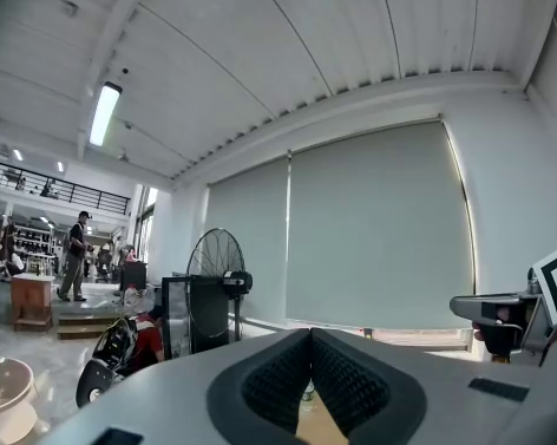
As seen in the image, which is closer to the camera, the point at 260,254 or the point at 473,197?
the point at 473,197

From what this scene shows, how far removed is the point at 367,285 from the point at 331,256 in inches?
18.97

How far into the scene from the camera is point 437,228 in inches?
48.68

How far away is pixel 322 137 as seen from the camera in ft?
6.95

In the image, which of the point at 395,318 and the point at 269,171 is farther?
the point at 269,171

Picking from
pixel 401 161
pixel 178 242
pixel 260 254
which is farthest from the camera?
pixel 178 242

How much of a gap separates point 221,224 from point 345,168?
219.4 centimetres

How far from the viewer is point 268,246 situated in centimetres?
236.3

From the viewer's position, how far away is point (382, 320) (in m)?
1.33

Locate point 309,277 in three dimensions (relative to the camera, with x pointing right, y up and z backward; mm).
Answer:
(336, -614, -1886)

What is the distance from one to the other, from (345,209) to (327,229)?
0.29m

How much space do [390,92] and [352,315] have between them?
7.926ft

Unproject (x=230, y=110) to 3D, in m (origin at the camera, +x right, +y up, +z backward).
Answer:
(-0.670, 1.492, -2.235)

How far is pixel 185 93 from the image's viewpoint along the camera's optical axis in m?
1.92

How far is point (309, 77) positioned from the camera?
1.70 meters

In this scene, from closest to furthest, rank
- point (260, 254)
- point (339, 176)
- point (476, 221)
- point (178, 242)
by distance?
1. point (476, 221)
2. point (339, 176)
3. point (260, 254)
4. point (178, 242)

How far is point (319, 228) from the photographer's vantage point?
195.8cm

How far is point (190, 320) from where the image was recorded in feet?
5.48

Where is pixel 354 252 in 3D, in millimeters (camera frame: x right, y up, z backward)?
(757, -290, -1659)

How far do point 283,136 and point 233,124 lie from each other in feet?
2.55

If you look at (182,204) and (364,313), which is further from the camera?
(182,204)

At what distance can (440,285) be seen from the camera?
3.624 ft

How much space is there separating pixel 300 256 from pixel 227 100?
214.5 cm
